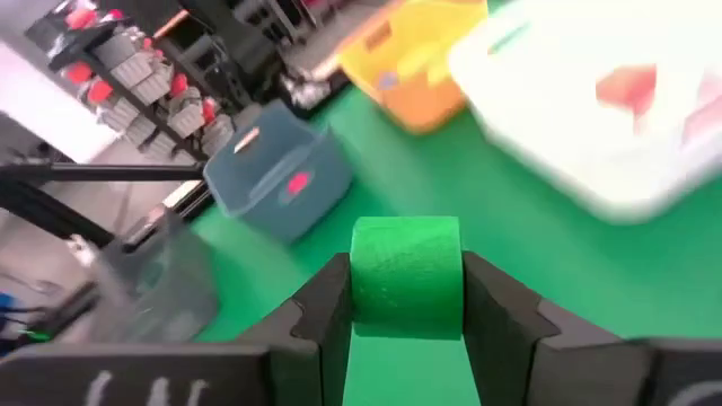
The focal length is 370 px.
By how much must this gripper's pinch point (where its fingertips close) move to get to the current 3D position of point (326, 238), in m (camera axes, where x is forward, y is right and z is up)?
(0.282, -0.048, -0.018)

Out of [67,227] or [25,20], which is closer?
[67,227]

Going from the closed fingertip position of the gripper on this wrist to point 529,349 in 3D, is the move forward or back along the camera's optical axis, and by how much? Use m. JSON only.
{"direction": "back", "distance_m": 0.048}

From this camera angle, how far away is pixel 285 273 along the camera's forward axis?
15.36 inches

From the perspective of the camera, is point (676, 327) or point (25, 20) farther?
point (25, 20)

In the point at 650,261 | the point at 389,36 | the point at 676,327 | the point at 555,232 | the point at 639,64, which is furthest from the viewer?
the point at 389,36

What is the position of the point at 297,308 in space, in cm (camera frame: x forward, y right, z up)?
(7.0, -1.2, -2.0)

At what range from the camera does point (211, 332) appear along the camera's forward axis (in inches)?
15.47

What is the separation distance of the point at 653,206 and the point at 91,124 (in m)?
5.534

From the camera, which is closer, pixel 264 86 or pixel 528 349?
pixel 528 349

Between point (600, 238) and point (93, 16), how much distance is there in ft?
10.074

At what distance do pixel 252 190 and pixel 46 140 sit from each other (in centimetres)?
522.7

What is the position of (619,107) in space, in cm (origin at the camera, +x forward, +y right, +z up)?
(29.2, 20.9, 7.8)

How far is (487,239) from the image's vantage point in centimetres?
28.6

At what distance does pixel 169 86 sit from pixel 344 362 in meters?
2.648

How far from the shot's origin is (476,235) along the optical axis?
0.294 m

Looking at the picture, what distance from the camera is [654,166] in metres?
0.208

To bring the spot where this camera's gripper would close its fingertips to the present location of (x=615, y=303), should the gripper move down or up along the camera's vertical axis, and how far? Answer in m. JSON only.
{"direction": "down", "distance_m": 0.040}

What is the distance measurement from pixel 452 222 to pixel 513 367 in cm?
4.2

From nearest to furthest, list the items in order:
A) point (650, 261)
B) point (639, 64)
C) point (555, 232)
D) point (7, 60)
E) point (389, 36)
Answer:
point (650, 261) < point (555, 232) < point (639, 64) < point (389, 36) < point (7, 60)

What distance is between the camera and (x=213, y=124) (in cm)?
285.9

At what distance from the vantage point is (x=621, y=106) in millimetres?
292

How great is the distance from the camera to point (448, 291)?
92mm

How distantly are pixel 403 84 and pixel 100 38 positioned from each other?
7.897 feet

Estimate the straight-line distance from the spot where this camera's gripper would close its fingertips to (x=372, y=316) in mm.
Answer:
18

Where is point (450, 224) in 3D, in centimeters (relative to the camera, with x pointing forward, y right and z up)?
(10.1, 2.5, -0.6)

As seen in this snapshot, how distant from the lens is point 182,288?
1.218ft
